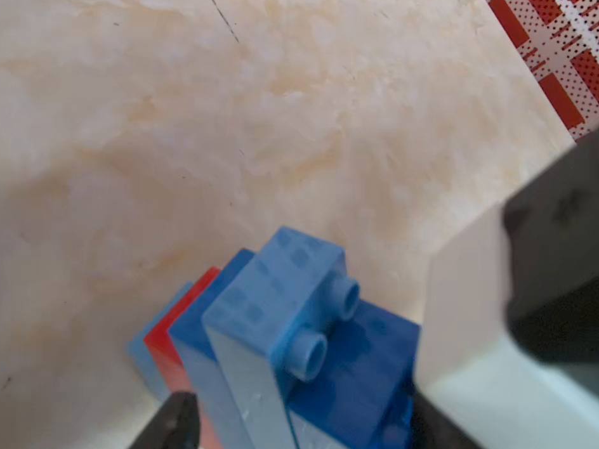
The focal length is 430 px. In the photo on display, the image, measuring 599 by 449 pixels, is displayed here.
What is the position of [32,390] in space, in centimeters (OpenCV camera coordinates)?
(-9.4, 5.3, 15.8)

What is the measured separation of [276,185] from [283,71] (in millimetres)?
78

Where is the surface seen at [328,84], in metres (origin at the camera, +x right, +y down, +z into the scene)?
(0.020, -0.090, 0.282)

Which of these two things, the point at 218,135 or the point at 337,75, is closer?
the point at 218,135

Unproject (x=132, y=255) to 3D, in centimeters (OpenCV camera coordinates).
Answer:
(-7.2, 1.2, 18.8)

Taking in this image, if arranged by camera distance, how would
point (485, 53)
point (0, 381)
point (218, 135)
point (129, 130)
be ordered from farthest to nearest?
point (485, 53)
point (218, 135)
point (129, 130)
point (0, 381)

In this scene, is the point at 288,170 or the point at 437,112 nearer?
the point at 288,170

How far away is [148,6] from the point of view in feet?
0.755

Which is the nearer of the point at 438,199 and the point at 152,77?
the point at 152,77

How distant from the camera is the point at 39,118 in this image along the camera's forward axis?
0.184 metres

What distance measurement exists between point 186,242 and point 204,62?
3.98 inches

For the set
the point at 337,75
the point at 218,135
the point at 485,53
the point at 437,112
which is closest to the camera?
the point at 218,135

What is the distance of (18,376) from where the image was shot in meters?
0.157

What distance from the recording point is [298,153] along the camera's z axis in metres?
0.251

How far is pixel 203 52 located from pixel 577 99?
0.464 m

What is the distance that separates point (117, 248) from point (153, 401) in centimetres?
5.9

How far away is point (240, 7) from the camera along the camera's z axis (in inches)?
10.44

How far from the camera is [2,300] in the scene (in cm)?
16.0

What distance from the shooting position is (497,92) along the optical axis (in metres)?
0.394

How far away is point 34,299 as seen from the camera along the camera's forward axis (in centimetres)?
16.6

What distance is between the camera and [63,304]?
0.170m

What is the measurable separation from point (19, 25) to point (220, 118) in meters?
0.102

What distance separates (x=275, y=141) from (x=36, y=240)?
0.420ft
